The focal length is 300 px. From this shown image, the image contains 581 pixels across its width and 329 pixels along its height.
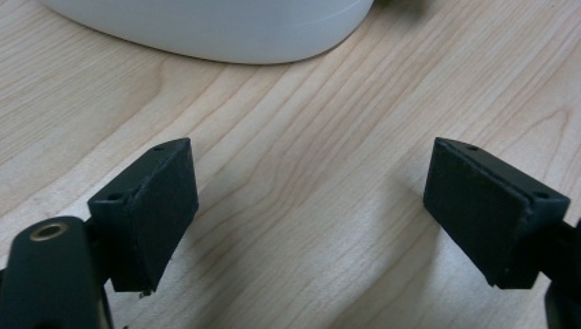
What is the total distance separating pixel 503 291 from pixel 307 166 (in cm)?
7.3

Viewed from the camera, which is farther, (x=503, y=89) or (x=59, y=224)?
(x=503, y=89)

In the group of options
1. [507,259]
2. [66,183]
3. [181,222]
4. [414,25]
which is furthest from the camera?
[414,25]

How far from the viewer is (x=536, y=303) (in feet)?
0.29

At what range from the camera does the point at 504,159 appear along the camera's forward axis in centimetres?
11.0

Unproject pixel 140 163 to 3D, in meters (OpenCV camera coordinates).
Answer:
(-0.038, 0.000, 0.075)

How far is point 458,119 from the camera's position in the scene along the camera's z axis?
4.59 inches

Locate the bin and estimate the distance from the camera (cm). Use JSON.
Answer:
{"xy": [206, 26], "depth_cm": 10.9}

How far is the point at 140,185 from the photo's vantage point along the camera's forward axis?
0.07m

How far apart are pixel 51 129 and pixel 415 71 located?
0.485ft

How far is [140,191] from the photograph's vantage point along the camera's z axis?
0.07 m

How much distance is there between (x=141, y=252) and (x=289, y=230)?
0.152ft

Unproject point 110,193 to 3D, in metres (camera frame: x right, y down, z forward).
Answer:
(-0.038, 0.006, 0.063)

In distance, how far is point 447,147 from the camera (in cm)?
7.9

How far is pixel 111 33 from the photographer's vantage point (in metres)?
0.13

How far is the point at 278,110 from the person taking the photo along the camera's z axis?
0.12 m

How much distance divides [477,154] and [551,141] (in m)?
0.07

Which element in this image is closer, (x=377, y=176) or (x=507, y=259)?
(x=507, y=259)
